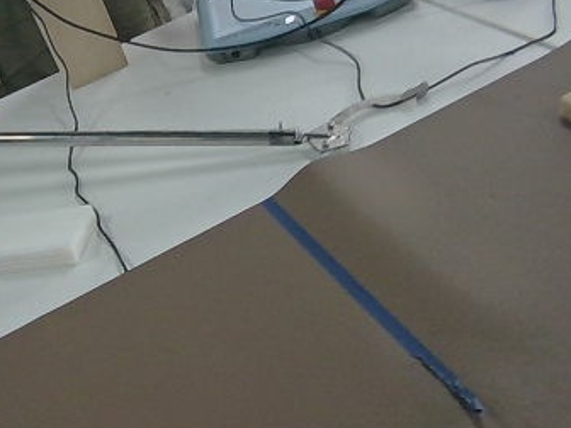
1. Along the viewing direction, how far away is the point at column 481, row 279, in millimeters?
514 mm
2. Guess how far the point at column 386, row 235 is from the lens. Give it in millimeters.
571 mm
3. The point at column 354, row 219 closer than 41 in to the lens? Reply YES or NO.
YES
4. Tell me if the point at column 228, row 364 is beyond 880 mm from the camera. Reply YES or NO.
NO
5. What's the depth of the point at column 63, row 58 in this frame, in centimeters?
109.9 cm
